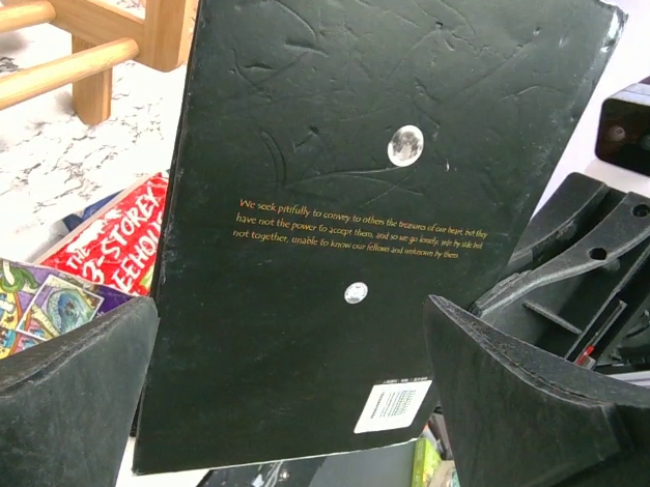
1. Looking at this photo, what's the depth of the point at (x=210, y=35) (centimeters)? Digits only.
11.3
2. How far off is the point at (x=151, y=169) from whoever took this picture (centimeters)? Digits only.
43.8
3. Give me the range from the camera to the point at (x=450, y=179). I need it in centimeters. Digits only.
16.8
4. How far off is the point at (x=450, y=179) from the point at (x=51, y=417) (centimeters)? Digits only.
14.2
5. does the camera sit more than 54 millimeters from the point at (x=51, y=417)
yes
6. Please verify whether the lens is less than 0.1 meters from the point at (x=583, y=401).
yes
